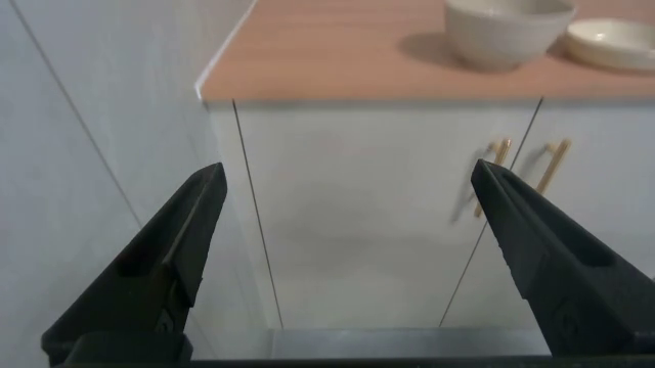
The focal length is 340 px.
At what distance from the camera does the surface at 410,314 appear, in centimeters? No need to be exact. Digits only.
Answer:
83
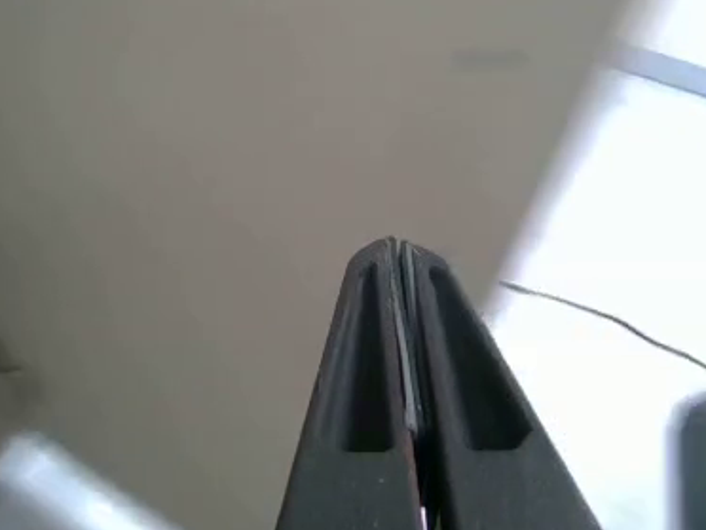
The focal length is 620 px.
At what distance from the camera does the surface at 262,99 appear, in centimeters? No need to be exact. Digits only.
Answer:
38
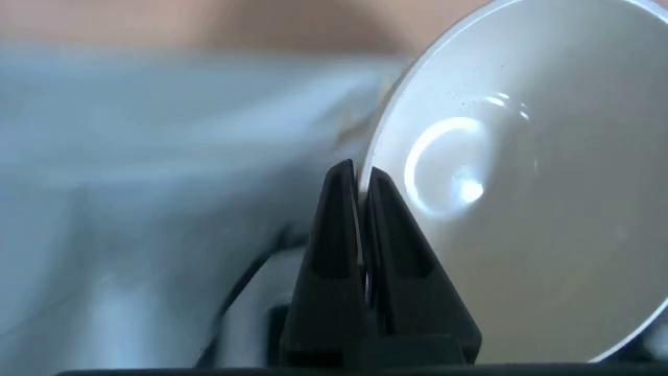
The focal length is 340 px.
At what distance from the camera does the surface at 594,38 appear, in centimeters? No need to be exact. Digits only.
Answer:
13
